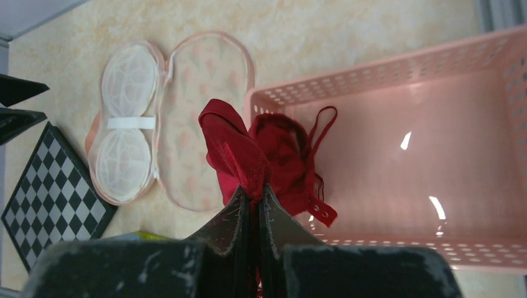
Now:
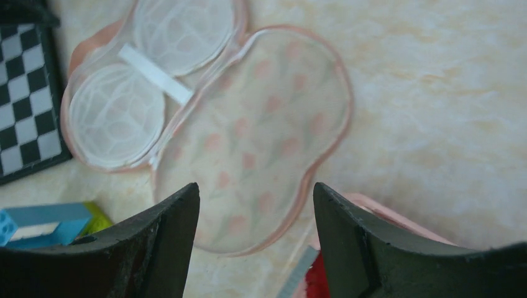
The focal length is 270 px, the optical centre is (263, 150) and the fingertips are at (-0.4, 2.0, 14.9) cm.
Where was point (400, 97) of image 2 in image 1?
[272, 25]
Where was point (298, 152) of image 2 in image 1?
[233, 104]
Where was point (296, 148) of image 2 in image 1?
[231, 103]
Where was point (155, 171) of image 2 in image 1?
[159, 179]
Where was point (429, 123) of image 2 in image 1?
[297, 26]
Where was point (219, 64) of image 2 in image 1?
[159, 89]
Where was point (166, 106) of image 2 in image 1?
[145, 135]
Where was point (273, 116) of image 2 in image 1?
[207, 95]
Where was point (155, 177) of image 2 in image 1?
[162, 183]
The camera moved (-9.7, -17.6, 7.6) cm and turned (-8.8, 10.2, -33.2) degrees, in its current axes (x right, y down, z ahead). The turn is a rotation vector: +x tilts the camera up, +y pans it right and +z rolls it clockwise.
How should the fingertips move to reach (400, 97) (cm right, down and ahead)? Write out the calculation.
Same point in image 1: (272, 25)
Lens distortion: small
With the camera's turn undone = (272, 25) rotated by (8.8, -10.2, 33.2) degrees = (309, -11)
Disparity in y = -11 − 97 = -108 px
Pixels from centre = -11 − 150 = -161 px
Depth = (focal length × move down − pixels from centre × move ahead) / disparity = (270 × (-17.6) − (-161) × 7.6) / (-108) = (-4752 − (-1223.6)) / (-108) = -3528.4 / (-108) = 32.7 cm
Right of the camera = (x − centre x) × depth / focal length = (400 − 263) × 32.7 / 270 = 16.6 cm
Down from the camera = (y − centre y) × depth / focal length = (97 − 150) × 32.7 / 270 = -6.4 cm
From the fingertips = (right, down, depth) − fingertips = (16.6, -6.4, 32.7) − (-0.4, 2.0, 14.9) = (17.0, -8.4, 17.8) cm
Is that point where the fingertips would close? no
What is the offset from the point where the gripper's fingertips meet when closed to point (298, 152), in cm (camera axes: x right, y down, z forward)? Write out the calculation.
Same point in image 1: (233, 104)
Lens distortion: small
With the camera's turn undone = (233, 104) rotated by (8.8, -10.2, 33.2) degrees = (228, 36)
Disparity in y = 36 − 152 = -116 px
Pixels from centre = 36 − 150 = -114 px
Depth = (focal length × move down − pixels from centre × move ahead) / disparity = (270 × (-17.6) − (-114) × 7.6) / (-116) = (-4752 − (-866.4)) / (-116) = -3885.6 / (-116) = 33.5 cm
Right of the camera = (x − centre x) × depth / focal length = (298 − 263) × 33.5 / 270 = 4.3 cm
Down from the camera = (y − centre y) × depth / focal length = (152 − 150) × 33.5 / 270 = 0.2 cm
From the fingertips = (right, down, depth) − fingertips = (4.3, 0.2, 33.5) − (-0.4, 2.0, 14.9) = (4.7, -1.8, 18.6) cm
Is that point where the fingertips would close? no
